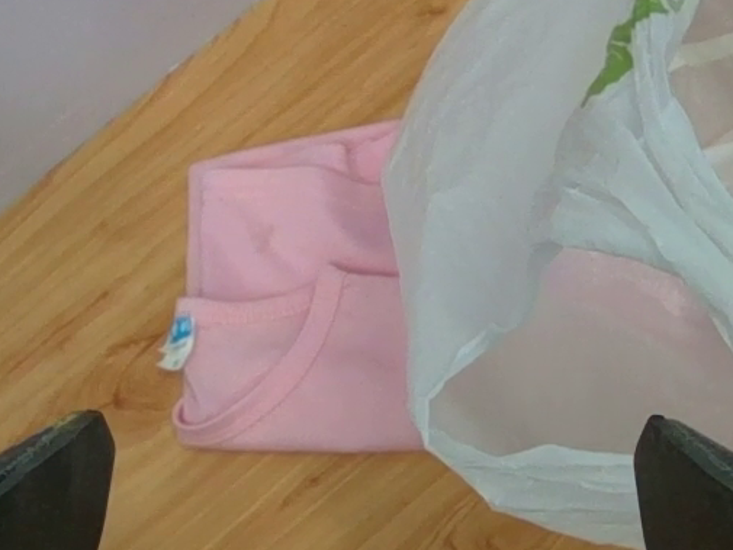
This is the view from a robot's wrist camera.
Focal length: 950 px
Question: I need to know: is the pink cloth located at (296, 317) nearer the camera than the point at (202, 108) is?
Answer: Yes

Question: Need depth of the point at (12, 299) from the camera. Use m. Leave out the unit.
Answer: 0.553

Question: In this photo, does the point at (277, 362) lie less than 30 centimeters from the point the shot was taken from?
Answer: No

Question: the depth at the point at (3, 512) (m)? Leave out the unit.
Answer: 0.105

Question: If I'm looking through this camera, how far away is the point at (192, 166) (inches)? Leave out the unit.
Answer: 21.9

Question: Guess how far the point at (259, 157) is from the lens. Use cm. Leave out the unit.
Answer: 53.5

